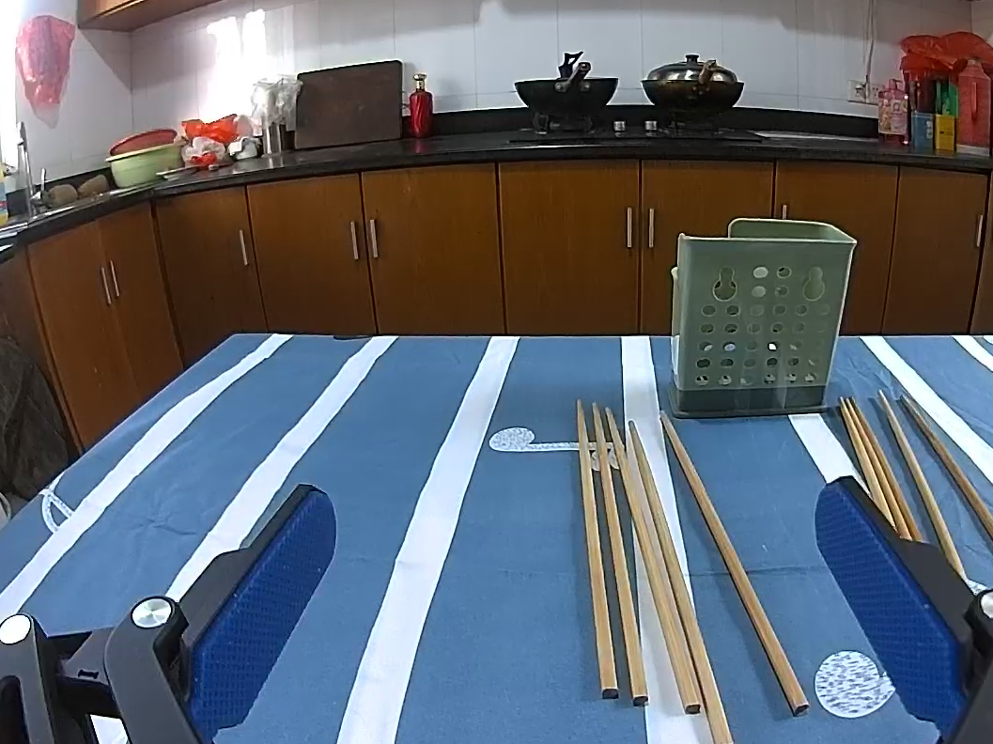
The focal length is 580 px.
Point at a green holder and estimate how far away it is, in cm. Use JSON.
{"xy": [757, 321], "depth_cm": 40.9}
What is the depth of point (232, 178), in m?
1.444
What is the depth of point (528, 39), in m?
1.863
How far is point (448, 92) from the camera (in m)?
1.916
